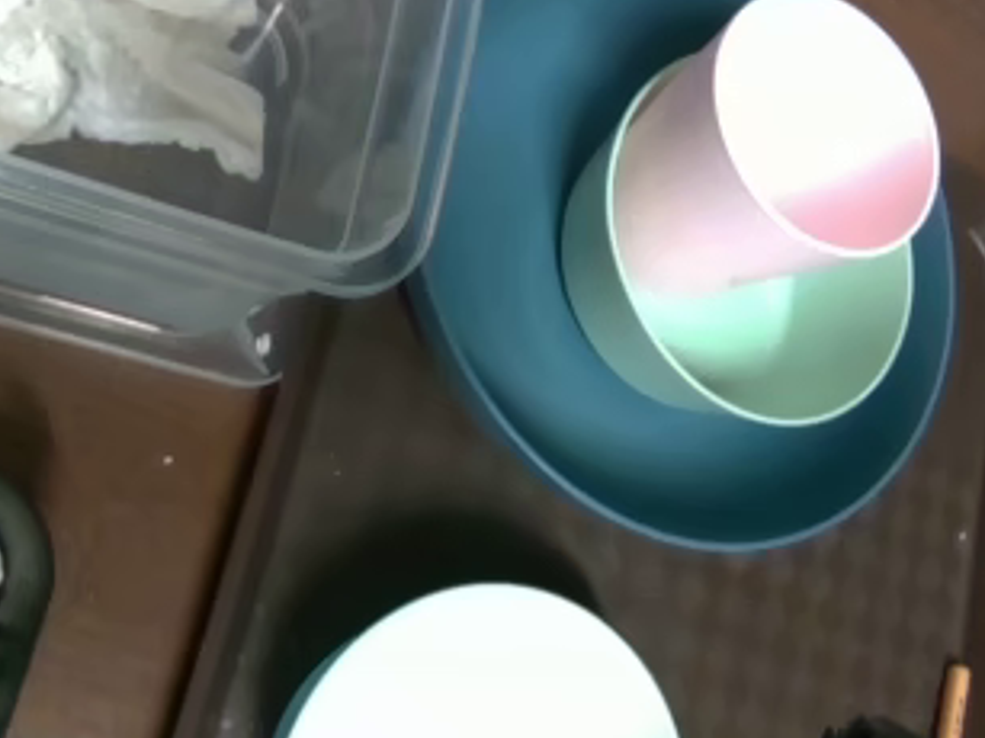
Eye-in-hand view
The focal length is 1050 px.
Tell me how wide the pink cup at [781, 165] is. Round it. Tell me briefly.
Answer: About 0.09 m across.
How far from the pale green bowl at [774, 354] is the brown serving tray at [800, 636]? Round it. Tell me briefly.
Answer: 0.10 m
